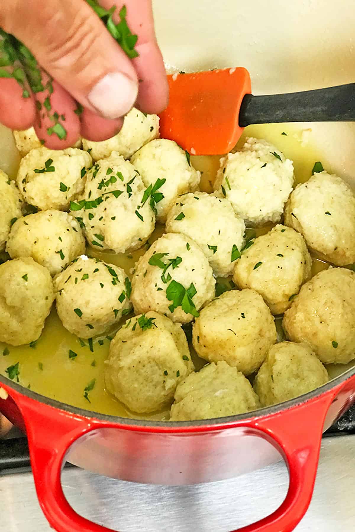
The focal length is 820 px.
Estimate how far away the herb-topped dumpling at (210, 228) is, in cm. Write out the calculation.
Edges: (177, 198), (240, 254)
Real size: about 4.2 cm
Size in pixels = sqrt((240 - 177)^2 + (254 - 198)^2) = 84 px
Depth = focal length * real size / size in pixels = 820 * 4.2 / 84 = 41.0 cm
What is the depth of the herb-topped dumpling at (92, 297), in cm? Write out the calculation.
Edges: (85, 255), (85, 339)
Real size: about 4.0 cm
Size in pixels = 339 - 255 = 84 px
Depth = focal length * real size / size in pixels = 820 * 4.0 / 84 = 39.0 cm
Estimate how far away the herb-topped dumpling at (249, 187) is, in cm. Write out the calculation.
Edges: (251, 137), (251, 226)
Real size: about 4.5 cm
Size in pixels = 226 - 137 = 89 px
Depth = focal length * real size / size in pixels = 820 * 4.5 / 89 = 41.5 cm
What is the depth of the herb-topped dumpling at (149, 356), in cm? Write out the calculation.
Edges: (149, 311), (149, 413)
Real size: about 4.6 cm
Size in pixels = 413 - 311 = 102 px
Depth = focal length * real size / size in pixels = 820 * 4.6 / 102 = 37.0 cm
